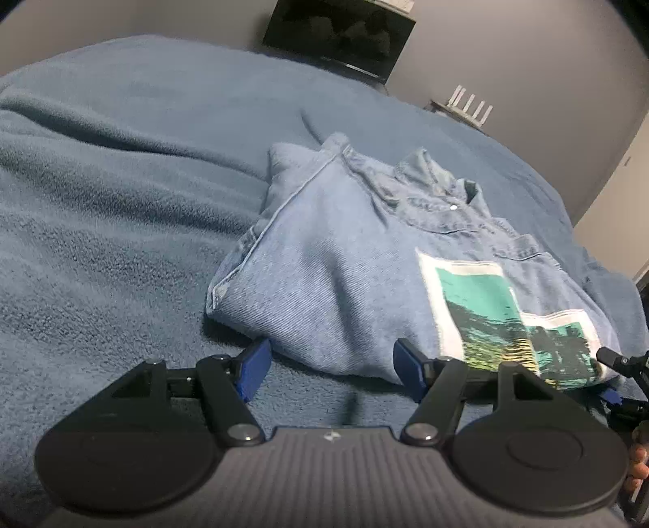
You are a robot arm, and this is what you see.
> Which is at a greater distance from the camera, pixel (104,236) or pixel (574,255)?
pixel (574,255)
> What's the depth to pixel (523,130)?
67.2 inches
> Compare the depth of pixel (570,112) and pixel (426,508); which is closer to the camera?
pixel (426,508)
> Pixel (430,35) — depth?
54.2 inches
